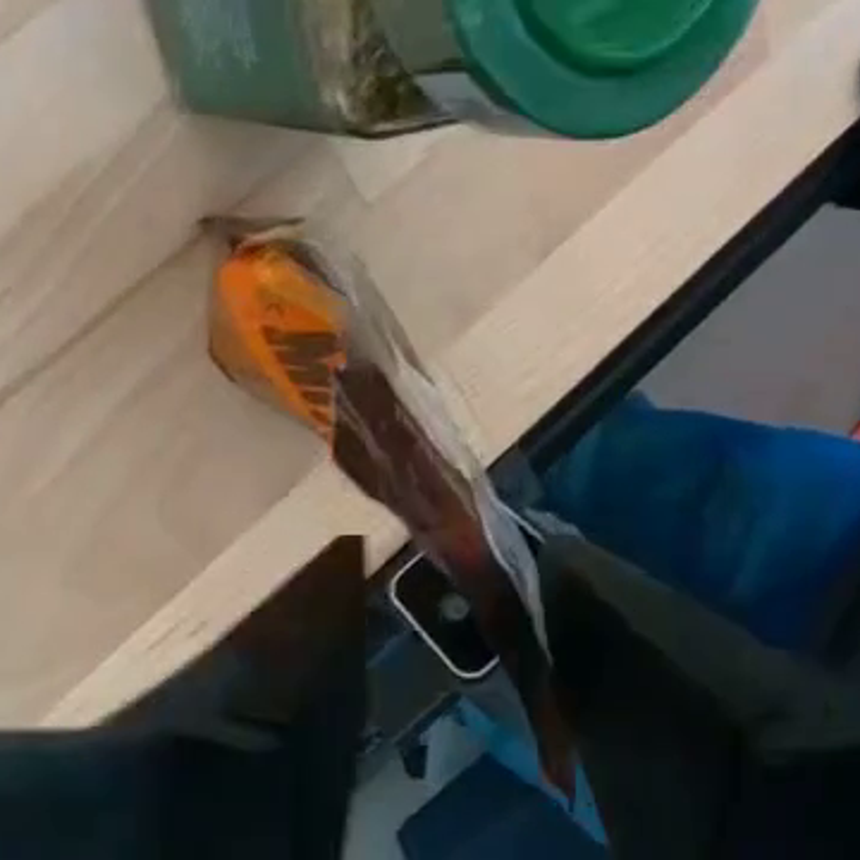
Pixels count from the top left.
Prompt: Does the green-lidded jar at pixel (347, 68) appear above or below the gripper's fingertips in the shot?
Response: above

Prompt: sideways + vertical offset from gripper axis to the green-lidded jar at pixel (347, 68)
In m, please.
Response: 0.013 m to the left / 0.066 m up

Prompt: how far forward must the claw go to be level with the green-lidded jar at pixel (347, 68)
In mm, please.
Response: 11 mm

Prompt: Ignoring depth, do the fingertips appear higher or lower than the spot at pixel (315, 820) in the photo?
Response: higher

